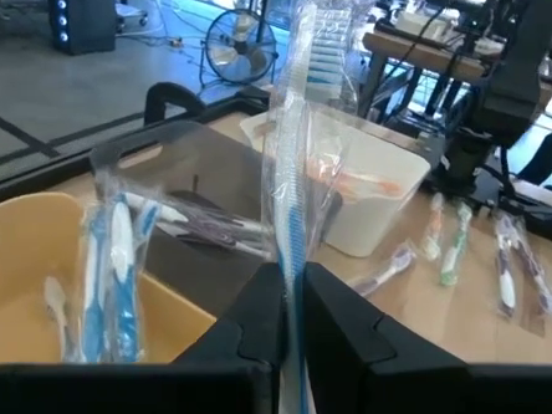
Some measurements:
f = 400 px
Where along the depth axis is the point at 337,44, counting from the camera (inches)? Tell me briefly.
Looks like 4.6 in.
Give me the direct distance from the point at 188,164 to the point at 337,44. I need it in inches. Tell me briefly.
About 13.5 in apart.
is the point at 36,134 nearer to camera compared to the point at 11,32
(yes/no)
Yes.
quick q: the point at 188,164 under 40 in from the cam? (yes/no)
Yes.
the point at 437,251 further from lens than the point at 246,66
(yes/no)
No.
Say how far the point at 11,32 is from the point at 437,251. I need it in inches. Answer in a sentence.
I'd say 164.3 in.
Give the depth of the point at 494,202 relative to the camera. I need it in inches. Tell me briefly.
Around 22.2 in.
